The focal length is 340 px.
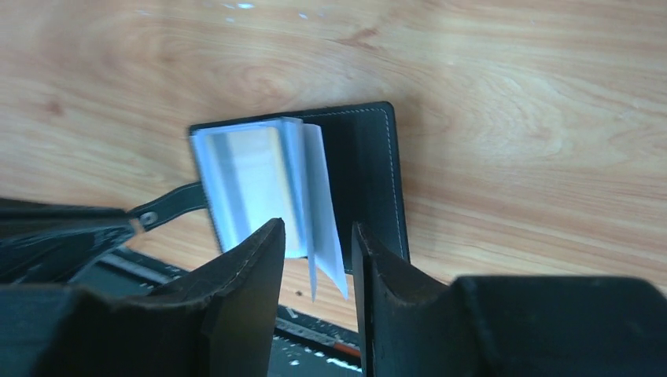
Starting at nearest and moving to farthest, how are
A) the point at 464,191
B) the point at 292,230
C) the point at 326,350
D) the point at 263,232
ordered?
the point at 263,232 → the point at 464,191 → the point at 292,230 → the point at 326,350

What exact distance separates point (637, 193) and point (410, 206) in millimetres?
115

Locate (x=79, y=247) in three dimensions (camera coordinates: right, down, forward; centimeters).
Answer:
(-13.7, 3.3, 18.2)

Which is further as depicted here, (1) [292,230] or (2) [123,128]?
(2) [123,128]

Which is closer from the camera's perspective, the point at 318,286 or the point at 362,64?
the point at 362,64

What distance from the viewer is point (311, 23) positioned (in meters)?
0.194

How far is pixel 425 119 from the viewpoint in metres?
0.192

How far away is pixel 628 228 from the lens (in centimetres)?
17.8

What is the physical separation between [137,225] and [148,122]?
0.088 m

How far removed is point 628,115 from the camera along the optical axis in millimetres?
163

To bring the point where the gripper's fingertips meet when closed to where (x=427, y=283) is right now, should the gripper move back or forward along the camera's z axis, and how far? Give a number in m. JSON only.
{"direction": "back", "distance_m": 0.070}

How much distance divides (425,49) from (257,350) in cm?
16.4

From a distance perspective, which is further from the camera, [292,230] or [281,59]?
[292,230]

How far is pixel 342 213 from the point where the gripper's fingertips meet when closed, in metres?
0.066

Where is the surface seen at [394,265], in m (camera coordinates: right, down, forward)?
(0.018, 0.022, 0.093)

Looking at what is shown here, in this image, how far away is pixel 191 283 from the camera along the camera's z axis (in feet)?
0.262

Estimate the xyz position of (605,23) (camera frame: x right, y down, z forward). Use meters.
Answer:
(0.127, -0.076, 0.154)

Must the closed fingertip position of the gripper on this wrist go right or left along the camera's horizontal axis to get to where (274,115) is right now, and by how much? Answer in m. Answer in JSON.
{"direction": "left", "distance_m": 0.030}

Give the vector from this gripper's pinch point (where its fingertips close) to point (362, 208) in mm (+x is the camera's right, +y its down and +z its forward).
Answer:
(26, -5, 59)

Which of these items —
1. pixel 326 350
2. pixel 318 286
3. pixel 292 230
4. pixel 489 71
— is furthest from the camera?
pixel 326 350

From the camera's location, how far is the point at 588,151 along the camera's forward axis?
0.566 ft

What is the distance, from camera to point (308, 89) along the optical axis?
207 mm

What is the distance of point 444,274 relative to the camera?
0.717ft

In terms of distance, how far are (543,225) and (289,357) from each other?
222mm

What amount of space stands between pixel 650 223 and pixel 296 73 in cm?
21.0

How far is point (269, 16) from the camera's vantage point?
20.1 cm

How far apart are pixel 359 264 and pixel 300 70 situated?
14.4 centimetres
